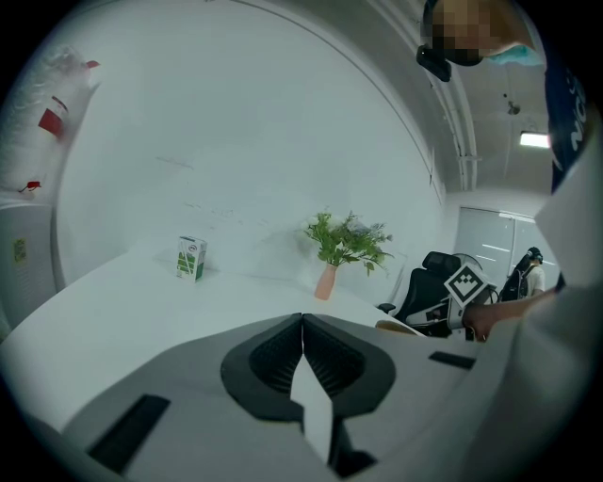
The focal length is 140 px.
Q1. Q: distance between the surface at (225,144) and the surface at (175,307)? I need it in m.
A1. 0.47

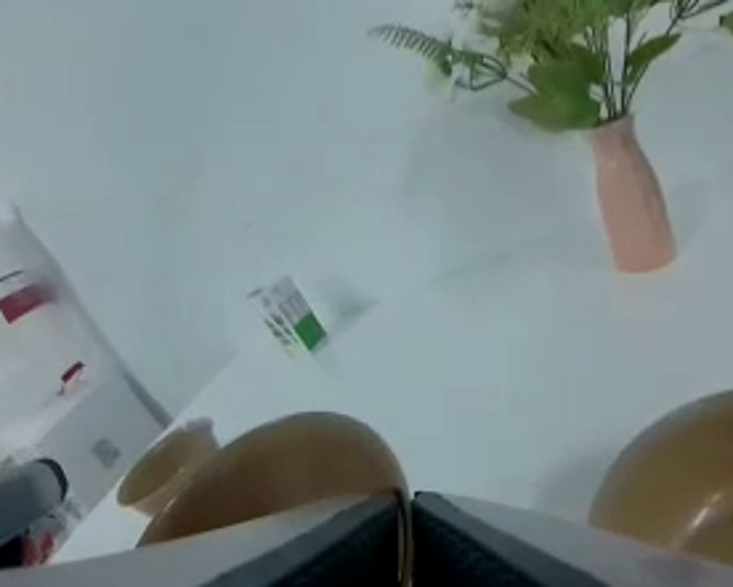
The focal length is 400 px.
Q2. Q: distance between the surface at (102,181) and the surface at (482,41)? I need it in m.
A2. 0.70

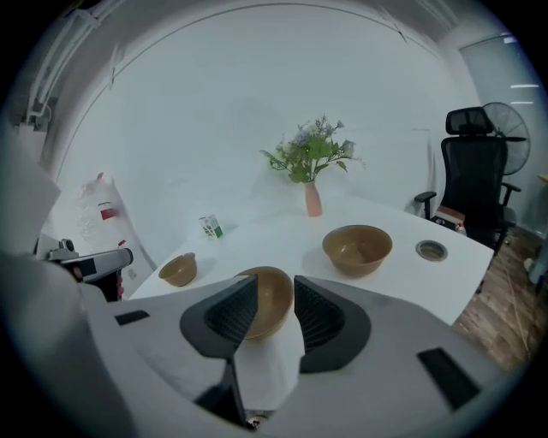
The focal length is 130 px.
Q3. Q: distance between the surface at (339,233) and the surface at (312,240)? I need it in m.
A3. 0.10

